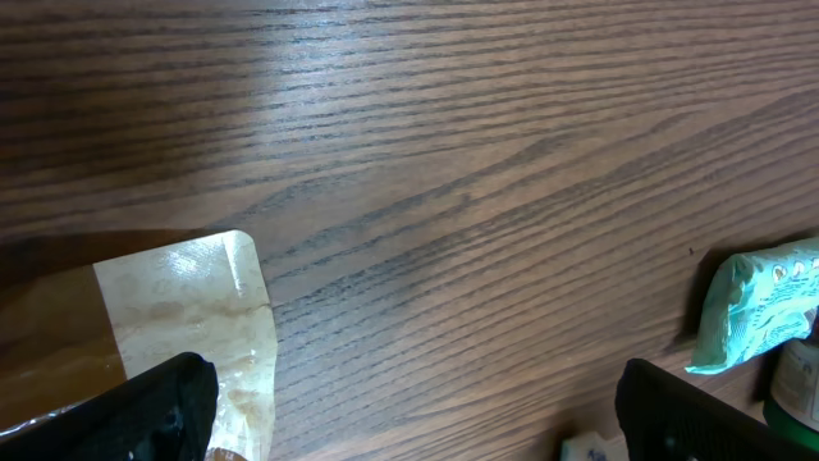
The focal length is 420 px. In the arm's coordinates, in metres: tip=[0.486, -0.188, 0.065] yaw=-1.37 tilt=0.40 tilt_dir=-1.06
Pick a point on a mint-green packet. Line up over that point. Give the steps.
Mint-green packet: pixel (763, 292)
Spot straight below the gripper: (339, 263)
Error right in the picture ≈ 0.228 m
Error up in the picture ≈ -0.040 m
Picture right, in the arm's axes = (cos(yaw), sin(yaw)) = (cos(-1.37), sin(-1.37)) = (0.199, -0.980)
Picture up, in the arm's axes = (-sin(yaw), cos(yaw)) = (0.980, 0.199)
Move = error right * picture right + error up * picture up = 0.228 * (0.199, -0.980) + (-0.040) * (0.980, 0.199) = (0.006, -0.231) m
New position = tip + move = (0.486, -0.188) + (0.006, -0.231) = (0.492, -0.419) m
Distance to move = sqrt(0.006^2 + (-0.231)^2) = 0.231 m
Lined up already (within 0.02 m)? 0.231 >= 0.02, so no
